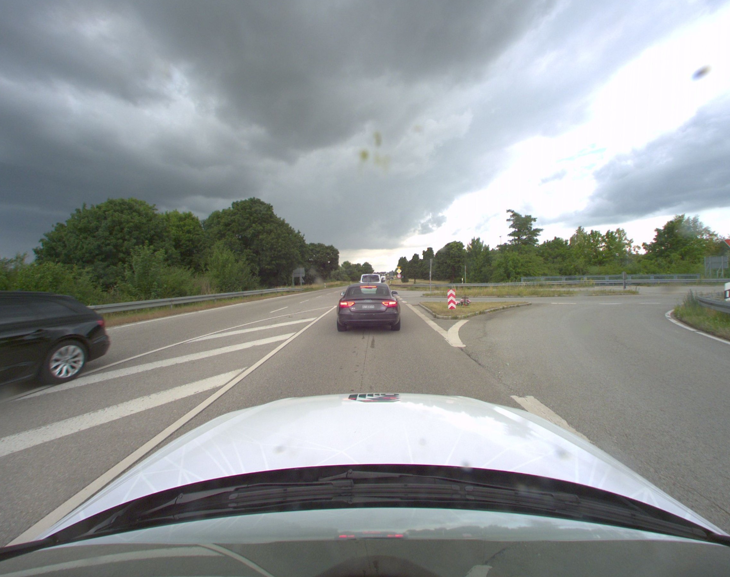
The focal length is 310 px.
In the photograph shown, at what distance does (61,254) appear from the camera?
2619 cm

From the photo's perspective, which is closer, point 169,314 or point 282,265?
point 169,314

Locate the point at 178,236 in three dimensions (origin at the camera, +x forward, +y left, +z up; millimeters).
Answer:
(39235, 23558, 6538)

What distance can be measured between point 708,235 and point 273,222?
60.2 meters

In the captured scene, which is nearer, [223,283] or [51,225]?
[223,283]

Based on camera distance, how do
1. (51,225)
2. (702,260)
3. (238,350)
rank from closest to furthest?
(238,350) < (51,225) < (702,260)

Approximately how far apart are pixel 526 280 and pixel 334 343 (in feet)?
108

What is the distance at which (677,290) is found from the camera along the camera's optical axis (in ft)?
84.7

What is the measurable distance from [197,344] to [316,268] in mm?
63151

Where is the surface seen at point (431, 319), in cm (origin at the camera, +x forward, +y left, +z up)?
(1130, -241, -110)

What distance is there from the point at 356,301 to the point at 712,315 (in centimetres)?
1114

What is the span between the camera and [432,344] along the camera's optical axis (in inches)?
277

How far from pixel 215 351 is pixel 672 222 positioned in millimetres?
56512

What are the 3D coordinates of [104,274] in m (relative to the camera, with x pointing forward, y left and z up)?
(27.32, 22.68, 1.26)

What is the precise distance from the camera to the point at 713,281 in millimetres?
30268

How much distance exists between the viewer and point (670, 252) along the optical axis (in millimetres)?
38970

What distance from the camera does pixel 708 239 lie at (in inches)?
1660

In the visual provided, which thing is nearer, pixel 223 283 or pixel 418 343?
pixel 418 343

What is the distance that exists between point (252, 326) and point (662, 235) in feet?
174

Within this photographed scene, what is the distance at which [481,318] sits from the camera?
11.3 meters

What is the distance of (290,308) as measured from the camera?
16.8 meters

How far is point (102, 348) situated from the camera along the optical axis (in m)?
5.49

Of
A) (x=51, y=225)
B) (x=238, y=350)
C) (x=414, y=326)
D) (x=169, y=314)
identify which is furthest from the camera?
(x=51, y=225)
